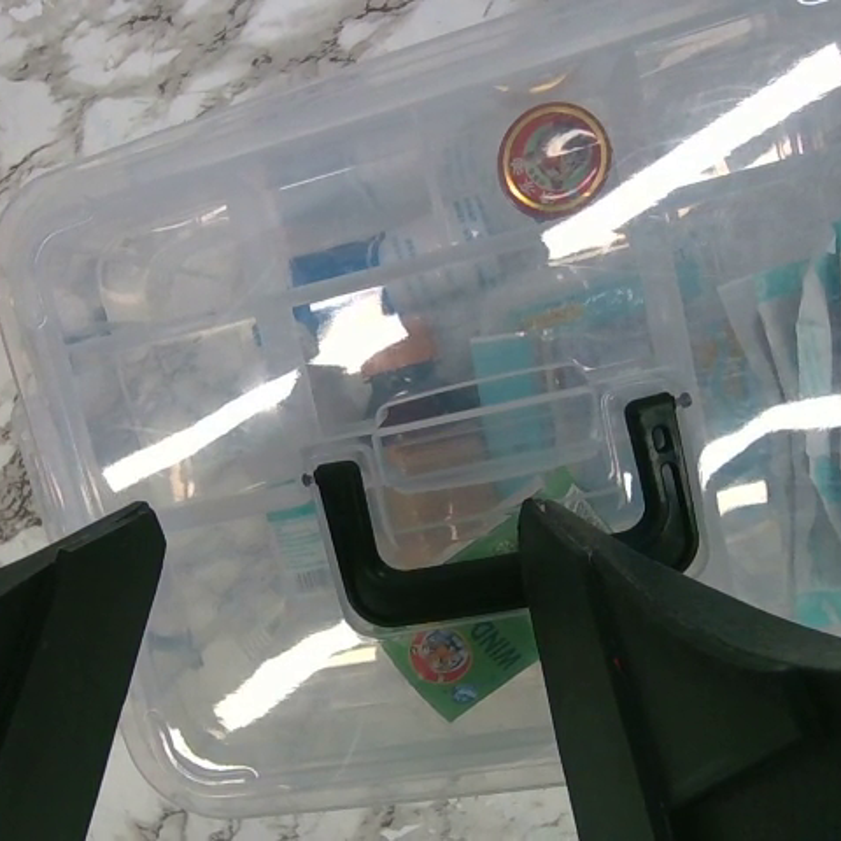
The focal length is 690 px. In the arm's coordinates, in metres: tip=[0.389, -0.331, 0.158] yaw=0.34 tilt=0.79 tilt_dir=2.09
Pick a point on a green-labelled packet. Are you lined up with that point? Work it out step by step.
Green-labelled packet: at (454, 664)
Going straight down, the gripper lands at: (345, 508)
Error right in the image ≈ 0.025 m
Error up in the image ≈ -0.038 m
Image right, in the arm's axes = (cos(yaw), sin(yaw)) = (cos(0.34), sin(0.34)) = (0.943, 0.333)
Image up, in the arm's axes = (-sin(yaw), cos(yaw)) = (-0.333, 0.943)
Move = error right × image right + error up × image up = 0.025 × (0.943, 0.333) + (-0.038) × (-0.333, 0.943) = (0.036, -0.028) m
Goal = tip + move = (0.389, -0.331) + (0.036, -0.028) = (0.425, -0.359) m
Length of the move = √(0.036² + (-0.028)²) = 0.046 m
Lined up (within 0.02 m)? 0.046 ≥ 0.02, so no
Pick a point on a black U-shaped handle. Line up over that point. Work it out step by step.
Black U-shaped handle: at (391, 596)
Going straight down, the gripper lands at: (345, 508)
Error right in the image ≈ 0.009 m
Error up in the image ≈ -0.021 m
Image right, in the arm's axes = (cos(yaw), sin(yaw)) = (cos(0.34), sin(0.34)) = (0.943, 0.333)
Image up, in the arm's axes = (-sin(yaw), cos(yaw)) = (-0.333, 0.943)
Move = error right × image right + error up × image up = 0.009 × (0.943, 0.333) + (-0.021) × (-0.333, 0.943) = (0.015, -0.017) m
Goal = tip + move = (0.389, -0.331) + (0.015, -0.017) = (0.404, -0.348) m
Length of the move = √(0.015² + (-0.017)²) = 0.023 m
Lined up to begin with (within 0.02 m)? 0.023 ≥ 0.02, so no
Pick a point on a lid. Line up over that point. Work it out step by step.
Lid: at (209, 288)
Going straight down, the gripper lands at: (345, 508)
Error right in the image ≈ -0.086 m
Error up in the image ≈ 0.063 m
Image right, in the arm's axes = (cos(yaw), sin(yaw)) = (cos(0.34), sin(0.34)) = (0.943, 0.333)
Image up, in the arm's axes = (-sin(yaw), cos(yaw)) = (-0.333, 0.943)
Move = error right × image right + error up × image up = -0.086 × (0.943, 0.333) + 0.063 × (-0.333, 0.943) = (-0.102, 0.031) m
Goal = tip + move = (0.389, -0.331) + (-0.102, 0.031) = (0.287, -0.300) m
Length of the move = √((-0.102)² + 0.031²) = 0.107 m
Lined up to begin with (within 0.02 m)? 0.107 ≥ 0.02, so no
